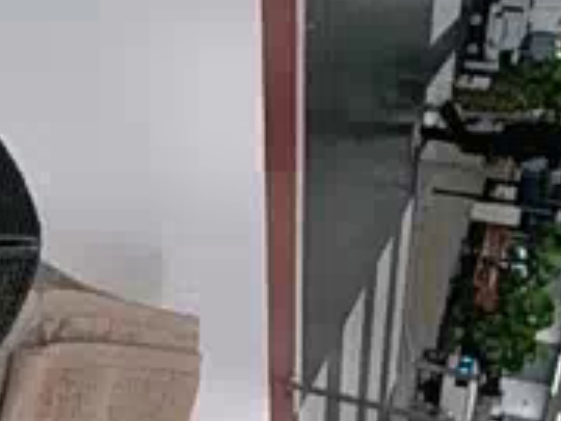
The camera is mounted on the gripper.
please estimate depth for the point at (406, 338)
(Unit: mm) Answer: 7407
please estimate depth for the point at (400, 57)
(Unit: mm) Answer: 5259
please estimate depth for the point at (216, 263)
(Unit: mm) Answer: 457
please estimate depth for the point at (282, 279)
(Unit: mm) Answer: 3364
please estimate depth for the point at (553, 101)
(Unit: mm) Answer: 8680
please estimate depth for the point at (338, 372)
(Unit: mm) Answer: 4688
